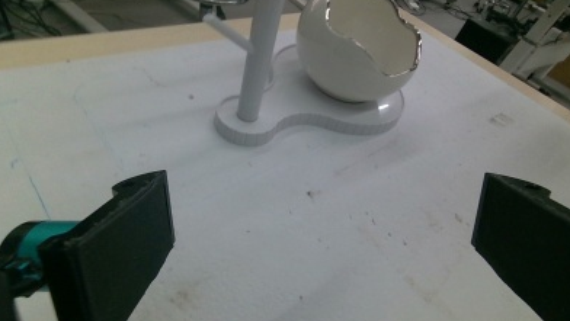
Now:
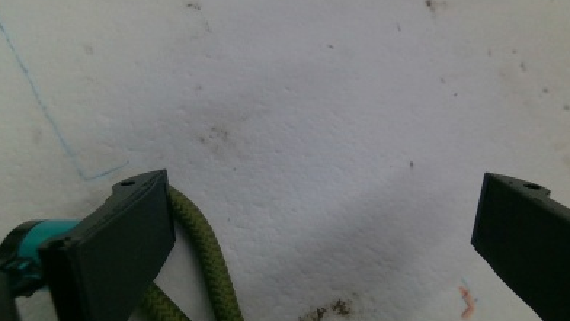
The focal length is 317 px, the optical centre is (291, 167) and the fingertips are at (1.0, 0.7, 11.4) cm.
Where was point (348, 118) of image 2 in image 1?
[260, 274]
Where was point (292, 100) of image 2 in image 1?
[225, 268]
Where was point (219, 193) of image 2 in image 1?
out of view
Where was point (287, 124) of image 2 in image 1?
[222, 283]
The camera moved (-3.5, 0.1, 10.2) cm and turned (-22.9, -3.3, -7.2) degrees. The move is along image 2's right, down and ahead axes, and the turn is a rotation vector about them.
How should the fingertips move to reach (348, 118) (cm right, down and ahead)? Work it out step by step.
Same point in image 1: (260, 274)
Lens distortion: small
Corrected for the turn = (260, 274) rotated by (22.9, 3.3, 7.2) degrees = (275, 140)
Shift in x = 275 − 348 = -73 px
Pixels from centre = 275 − 291 = -16 px
Depth = (focal length × move right − pixels from centre × move ahead) / shift = (317 × (-3.5) − (-16) × 10.2) / (-73) = (-1109.5 − (-163.2)) / (-73) = -946.3 / (-73) = 13.0 cm
Right of the camera = (x − centre x) × depth / focal length = (348 − 291) × 13.0 / 317 = 2.3 cm
Down from the camera = (y − centre y) × depth / focal length = (118 − 167) × 13.0 / 317 = -2.0 cm
Offset = (right, down, depth) − fingertips = (2.3, -2.0, 13.0) − (1.0, 0.7, 11.4) = (1.3, -2.7, 1.6) cm
Would the fingertips close on that exact spot? no
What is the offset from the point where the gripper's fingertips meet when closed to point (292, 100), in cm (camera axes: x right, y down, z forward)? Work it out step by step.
Same point in image 1: (225, 268)
Lens distortion: small
Corrected for the turn = (225, 268) rotated by (22.9, 3.3, 7.2) degrees = (242, 131)
Shift in x = 242 − 292 = -50 px
Pixels from centre = 242 − 291 = -49 px
Depth = (focal length × move right − pixels from centre × move ahead) / shift = (317 × (-3.5) − (-49) × 10.2) / (-50) = (-1109.5 − (-499.8)) / (-50) = -609.7 / (-50) = 12.2 cm
Right of the camera = (x − centre x) × depth / focal length = (292 − 291) × 12.2 / 317 = 0.0 cm
Down from the camera = (y − centre y) × depth / focal length = (100 − 167) × 12.2 / 317 = -2.6 cm
Offset = (right, down, depth) − fingertips = (0.0, -2.6, 12.2) − (1.0, 0.7, 11.4) = (-1.0, -3.3, 0.8) cm
Would the fingertips close on that exact spot? no
